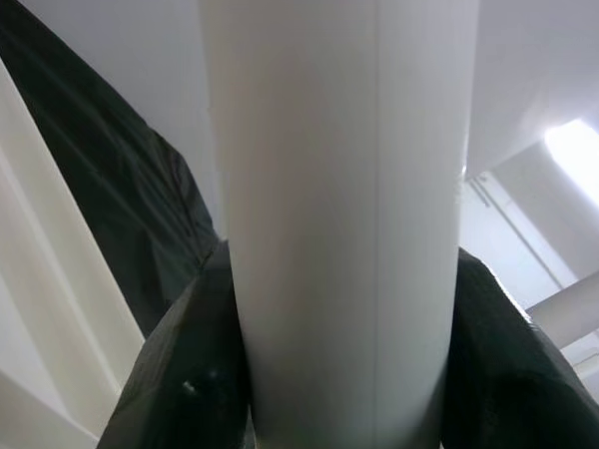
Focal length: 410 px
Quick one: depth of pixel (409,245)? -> 5.5 centimeters
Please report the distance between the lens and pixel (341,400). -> 6.0 centimeters
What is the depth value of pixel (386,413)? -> 6.0 centimeters
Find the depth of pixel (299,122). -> 5.3 centimeters
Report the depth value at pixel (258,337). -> 6.1 centimeters
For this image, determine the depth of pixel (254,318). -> 6.0 centimeters
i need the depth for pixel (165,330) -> 6.2 centimeters
